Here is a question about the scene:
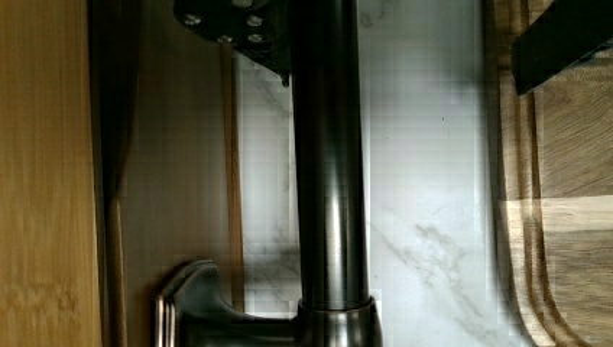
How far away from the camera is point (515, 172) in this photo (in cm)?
19.7

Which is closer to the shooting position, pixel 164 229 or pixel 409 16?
pixel 164 229

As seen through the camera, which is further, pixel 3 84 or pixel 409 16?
pixel 409 16

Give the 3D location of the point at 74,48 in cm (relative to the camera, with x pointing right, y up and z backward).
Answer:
(-5.1, 2.6, -9.6)

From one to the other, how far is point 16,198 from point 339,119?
3.23 inches

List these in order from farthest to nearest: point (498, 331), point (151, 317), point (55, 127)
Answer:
point (498, 331), point (151, 317), point (55, 127)

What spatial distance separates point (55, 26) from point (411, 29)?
6.35 inches

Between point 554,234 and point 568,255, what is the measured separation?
0.011m

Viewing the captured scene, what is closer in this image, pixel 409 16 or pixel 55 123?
pixel 55 123

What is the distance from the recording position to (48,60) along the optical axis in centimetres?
9.7

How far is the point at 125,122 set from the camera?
0.110 metres

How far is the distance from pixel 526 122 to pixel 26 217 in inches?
7.37

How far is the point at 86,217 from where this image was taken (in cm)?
9.6

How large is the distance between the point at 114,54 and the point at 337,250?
0.260 feet

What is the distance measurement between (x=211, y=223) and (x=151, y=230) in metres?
0.055

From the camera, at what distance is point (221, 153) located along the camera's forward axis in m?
0.193

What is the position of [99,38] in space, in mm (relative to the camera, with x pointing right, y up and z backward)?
(-47, 29, -98)

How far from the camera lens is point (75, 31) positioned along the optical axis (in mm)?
96

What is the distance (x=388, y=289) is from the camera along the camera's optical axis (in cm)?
21.8

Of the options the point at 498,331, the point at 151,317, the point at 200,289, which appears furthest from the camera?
the point at 498,331

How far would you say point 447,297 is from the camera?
215 mm

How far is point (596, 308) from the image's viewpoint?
194 millimetres

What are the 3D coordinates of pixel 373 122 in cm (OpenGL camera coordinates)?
(3.0, 2.3, -21.8)
